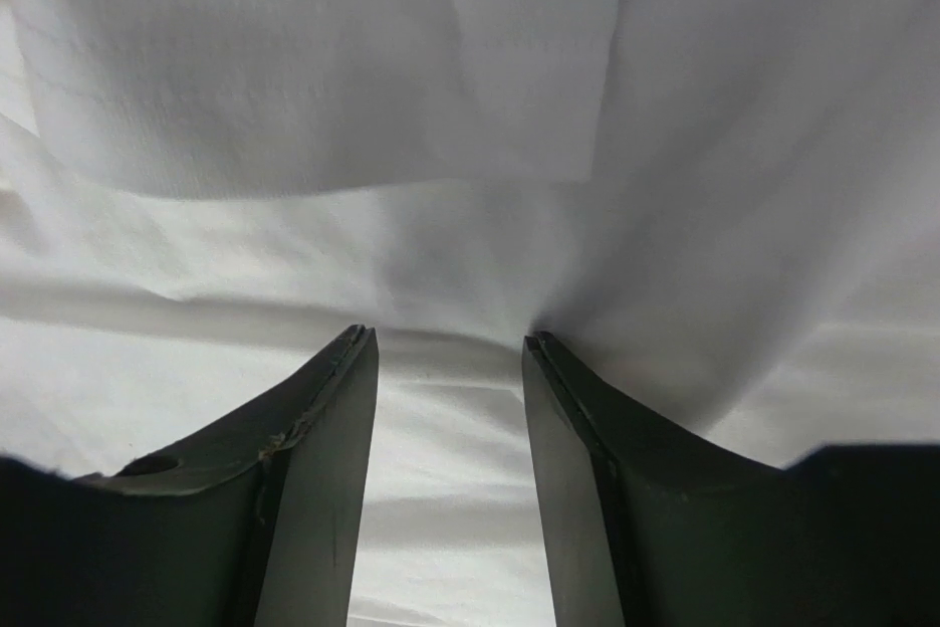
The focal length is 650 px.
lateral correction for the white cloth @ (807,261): Right
